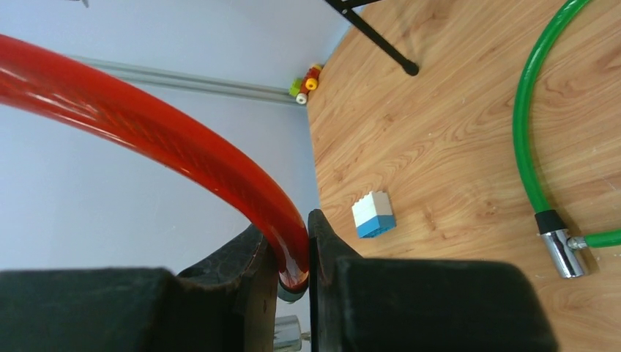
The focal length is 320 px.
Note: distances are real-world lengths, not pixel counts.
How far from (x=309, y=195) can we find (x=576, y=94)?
0.591 metres

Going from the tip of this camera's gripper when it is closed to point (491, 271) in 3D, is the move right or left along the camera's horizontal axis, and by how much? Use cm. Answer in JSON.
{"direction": "right", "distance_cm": 2.6}

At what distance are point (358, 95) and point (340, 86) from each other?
0.081 m

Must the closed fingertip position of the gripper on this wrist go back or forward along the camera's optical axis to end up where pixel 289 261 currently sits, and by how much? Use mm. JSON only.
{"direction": "back", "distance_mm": 47}

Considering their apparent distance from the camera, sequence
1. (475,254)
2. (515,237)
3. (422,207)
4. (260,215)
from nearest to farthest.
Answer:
1. (260,215)
2. (515,237)
3. (475,254)
4. (422,207)

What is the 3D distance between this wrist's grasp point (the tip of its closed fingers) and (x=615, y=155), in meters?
0.276

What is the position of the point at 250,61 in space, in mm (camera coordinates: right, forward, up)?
(-133, 740, 266)

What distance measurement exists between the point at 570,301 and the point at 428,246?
0.167 metres

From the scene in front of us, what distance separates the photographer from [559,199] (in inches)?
11.21

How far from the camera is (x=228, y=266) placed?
3.03 inches

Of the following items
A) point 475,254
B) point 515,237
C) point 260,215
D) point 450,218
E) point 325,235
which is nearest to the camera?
point 260,215

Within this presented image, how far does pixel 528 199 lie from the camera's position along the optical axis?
31.1cm

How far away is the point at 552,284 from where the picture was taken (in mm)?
288

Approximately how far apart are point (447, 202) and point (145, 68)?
70.1 centimetres

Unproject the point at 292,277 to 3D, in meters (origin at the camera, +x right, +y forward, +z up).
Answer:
(-0.005, 0.110, -0.036)

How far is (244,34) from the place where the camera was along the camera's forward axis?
0.662m

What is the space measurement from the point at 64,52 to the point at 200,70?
27.6cm

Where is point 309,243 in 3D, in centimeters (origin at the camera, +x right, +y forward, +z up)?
(0.1, 9.9, -2.2)

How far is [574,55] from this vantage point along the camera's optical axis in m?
0.279

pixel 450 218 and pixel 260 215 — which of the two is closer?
pixel 260 215

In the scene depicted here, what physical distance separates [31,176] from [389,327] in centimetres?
77.1

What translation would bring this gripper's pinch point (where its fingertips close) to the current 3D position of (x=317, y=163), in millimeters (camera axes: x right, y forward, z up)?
(30, 607, 43)

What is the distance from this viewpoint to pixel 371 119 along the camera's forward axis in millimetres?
563

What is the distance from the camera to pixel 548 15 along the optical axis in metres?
0.300

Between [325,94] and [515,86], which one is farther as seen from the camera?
[325,94]

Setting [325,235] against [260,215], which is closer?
[260,215]

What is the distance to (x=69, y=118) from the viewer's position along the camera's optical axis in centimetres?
5.8
